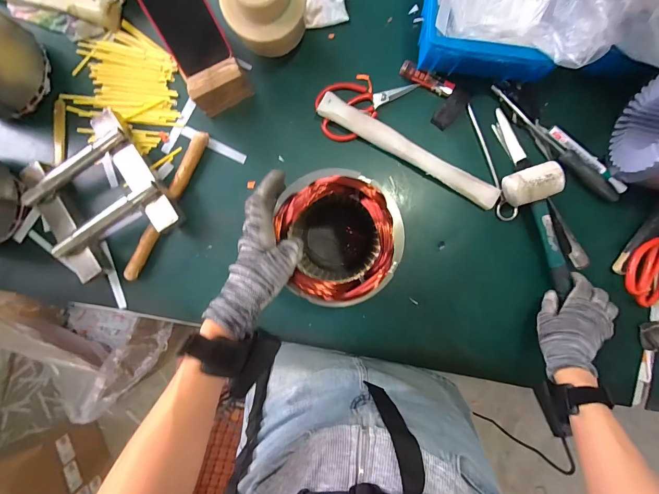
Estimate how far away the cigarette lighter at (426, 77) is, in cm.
52.8
